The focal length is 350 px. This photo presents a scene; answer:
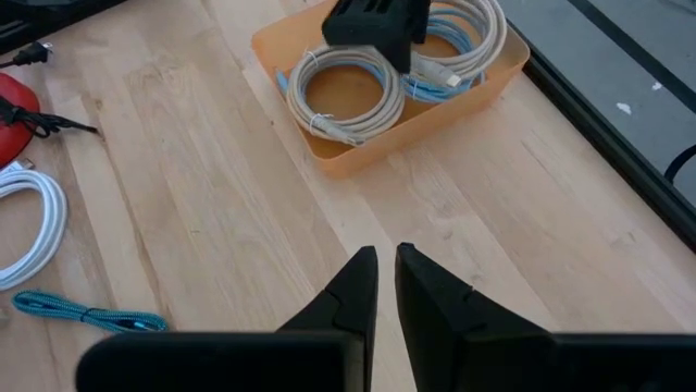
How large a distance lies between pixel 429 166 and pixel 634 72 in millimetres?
1548

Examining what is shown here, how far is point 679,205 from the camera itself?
1.173ft

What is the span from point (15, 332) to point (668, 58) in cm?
208.4

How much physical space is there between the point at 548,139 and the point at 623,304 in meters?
0.184

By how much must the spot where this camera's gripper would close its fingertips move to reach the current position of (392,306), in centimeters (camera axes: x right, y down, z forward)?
(3.2, 8.8, 24.2)

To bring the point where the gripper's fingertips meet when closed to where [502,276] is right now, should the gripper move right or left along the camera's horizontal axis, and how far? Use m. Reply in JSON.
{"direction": "right", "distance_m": 0.145}

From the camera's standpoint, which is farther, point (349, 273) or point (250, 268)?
point (250, 268)

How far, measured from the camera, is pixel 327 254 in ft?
1.222

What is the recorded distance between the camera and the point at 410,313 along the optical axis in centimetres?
8.7

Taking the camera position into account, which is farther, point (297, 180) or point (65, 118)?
point (65, 118)

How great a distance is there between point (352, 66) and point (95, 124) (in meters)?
0.339

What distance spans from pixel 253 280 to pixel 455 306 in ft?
1.082

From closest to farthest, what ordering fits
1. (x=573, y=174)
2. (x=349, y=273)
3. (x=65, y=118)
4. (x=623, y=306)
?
(x=349, y=273), (x=623, y=306), (x=573, y=174), (x=65, y=118)

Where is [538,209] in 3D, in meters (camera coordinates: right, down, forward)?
(0.202, 0.011, 0.374)

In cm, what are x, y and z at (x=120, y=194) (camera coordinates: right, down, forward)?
(-27.0, -0.6, 41.1)

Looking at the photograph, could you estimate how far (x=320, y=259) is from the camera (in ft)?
1.218

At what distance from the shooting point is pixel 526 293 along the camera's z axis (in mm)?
348

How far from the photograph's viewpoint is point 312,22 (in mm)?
414

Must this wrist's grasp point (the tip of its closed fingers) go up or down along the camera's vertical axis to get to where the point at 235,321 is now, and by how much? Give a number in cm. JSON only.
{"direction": "down", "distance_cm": 10.5}

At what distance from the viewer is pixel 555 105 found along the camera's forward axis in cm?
41.3

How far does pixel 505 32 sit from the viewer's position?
0.370 metres

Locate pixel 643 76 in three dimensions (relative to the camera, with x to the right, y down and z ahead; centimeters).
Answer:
(118.3, -49.3, 140.3)

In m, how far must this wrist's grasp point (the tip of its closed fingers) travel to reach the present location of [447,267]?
0.272

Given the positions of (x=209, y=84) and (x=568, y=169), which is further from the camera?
(x=209, y=84)

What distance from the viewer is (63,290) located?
0.375 metres

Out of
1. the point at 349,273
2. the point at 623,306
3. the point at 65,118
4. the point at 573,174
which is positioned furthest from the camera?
the point at 65,118

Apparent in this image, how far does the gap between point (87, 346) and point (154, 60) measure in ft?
1.191
